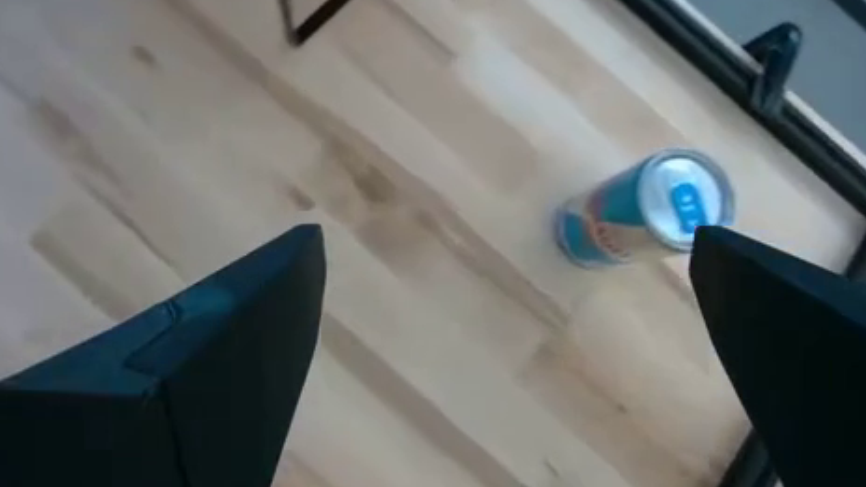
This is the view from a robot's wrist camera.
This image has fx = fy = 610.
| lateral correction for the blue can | right |
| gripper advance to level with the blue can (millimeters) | 178 |
